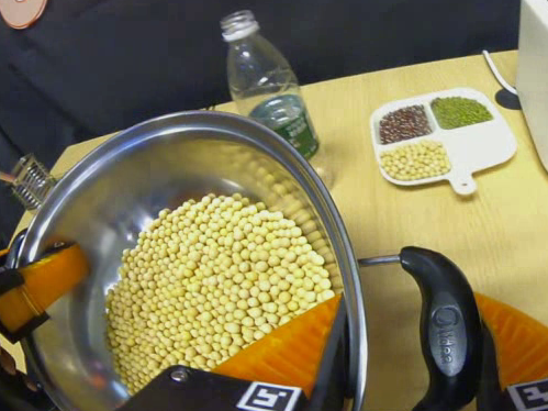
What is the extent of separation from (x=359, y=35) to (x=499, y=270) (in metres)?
0.496

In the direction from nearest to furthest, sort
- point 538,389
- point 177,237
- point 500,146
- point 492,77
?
point 538,389
point 177,237
point 500,146
point 492,77

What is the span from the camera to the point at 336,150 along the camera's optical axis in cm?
42.6

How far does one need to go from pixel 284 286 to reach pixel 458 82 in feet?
1.404

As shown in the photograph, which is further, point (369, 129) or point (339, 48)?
point (339, 48)

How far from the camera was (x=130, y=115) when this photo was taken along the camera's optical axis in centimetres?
72.9

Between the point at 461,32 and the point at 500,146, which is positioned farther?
the point at 461,32

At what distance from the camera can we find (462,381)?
88mm

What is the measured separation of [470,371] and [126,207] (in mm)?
237

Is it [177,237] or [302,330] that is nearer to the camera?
[302,330]

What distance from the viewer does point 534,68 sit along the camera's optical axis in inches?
10.14

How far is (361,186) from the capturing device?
0.371m

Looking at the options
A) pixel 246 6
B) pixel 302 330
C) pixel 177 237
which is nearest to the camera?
pixel 302 330

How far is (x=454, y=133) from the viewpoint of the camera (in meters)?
0.341

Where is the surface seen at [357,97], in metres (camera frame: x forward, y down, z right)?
(0.492, -0.183, 0.120)

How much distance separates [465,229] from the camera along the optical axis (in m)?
0.281

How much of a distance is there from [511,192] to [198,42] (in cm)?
57.9

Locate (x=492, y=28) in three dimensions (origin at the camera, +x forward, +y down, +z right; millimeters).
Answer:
(453, -351, 365)

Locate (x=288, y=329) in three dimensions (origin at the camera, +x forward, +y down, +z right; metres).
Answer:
(0.115, 0.048, 0.002)

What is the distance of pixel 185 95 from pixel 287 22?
0.861 ft

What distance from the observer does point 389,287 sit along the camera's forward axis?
10.96 inches

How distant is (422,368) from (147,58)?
2.264ft

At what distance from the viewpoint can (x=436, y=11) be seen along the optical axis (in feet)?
1.507
